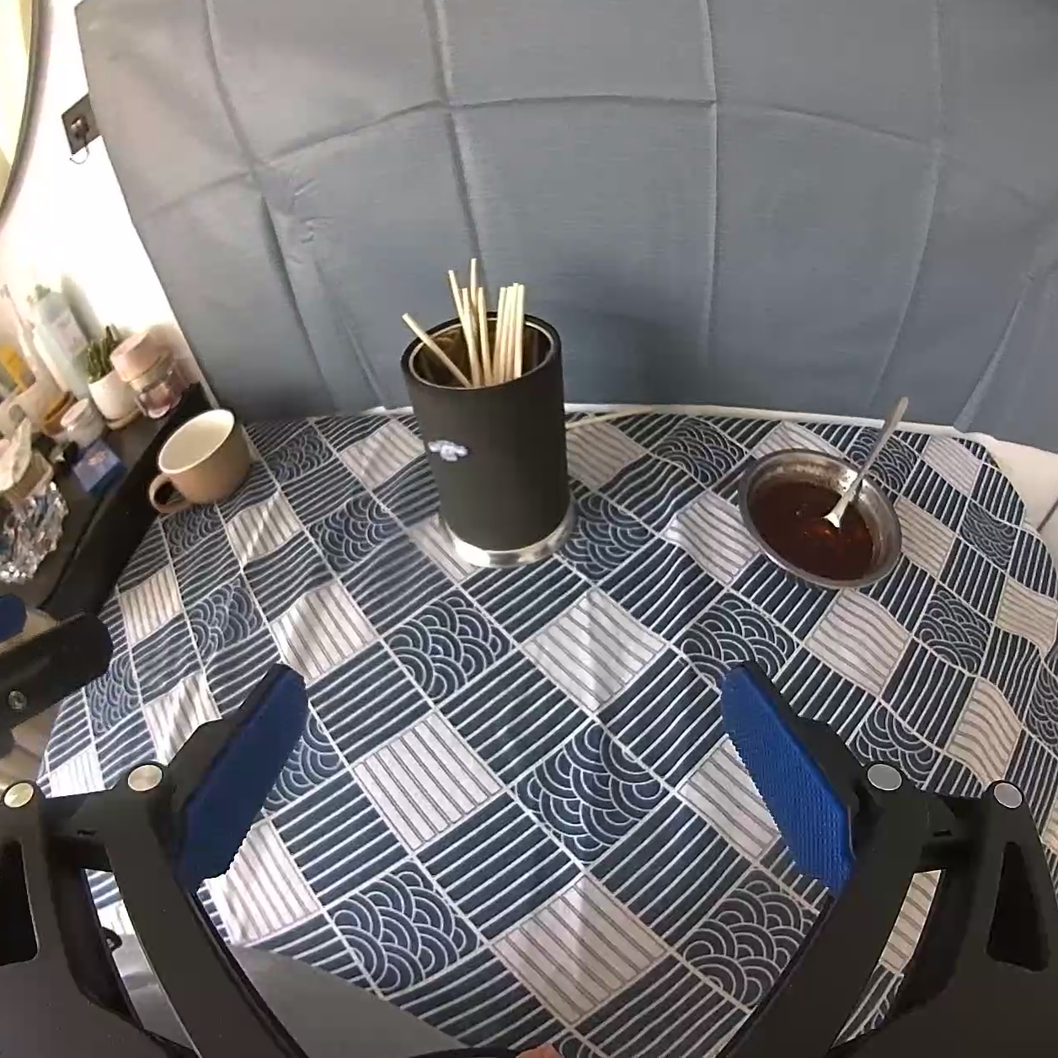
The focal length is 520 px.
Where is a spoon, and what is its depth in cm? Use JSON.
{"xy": [899, 409], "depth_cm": 37.6}
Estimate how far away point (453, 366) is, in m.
0.363
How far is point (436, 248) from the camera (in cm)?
41.0
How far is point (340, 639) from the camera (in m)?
0.382
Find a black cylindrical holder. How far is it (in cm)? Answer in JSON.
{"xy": [497, 440], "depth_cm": 32.9}
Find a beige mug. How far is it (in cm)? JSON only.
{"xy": [216, 435], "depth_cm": 50.5}
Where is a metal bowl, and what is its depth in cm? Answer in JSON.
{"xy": [825, 470], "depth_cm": 39.7}
